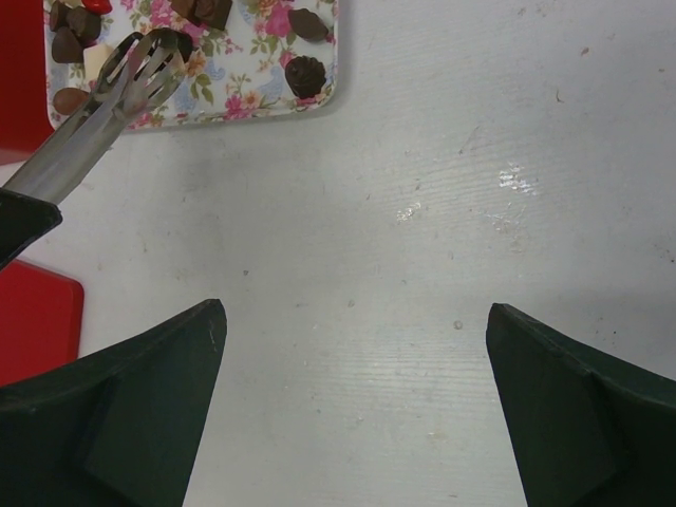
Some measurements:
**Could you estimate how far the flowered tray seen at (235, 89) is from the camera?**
14.1 inches

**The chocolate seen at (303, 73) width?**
1.1 inches

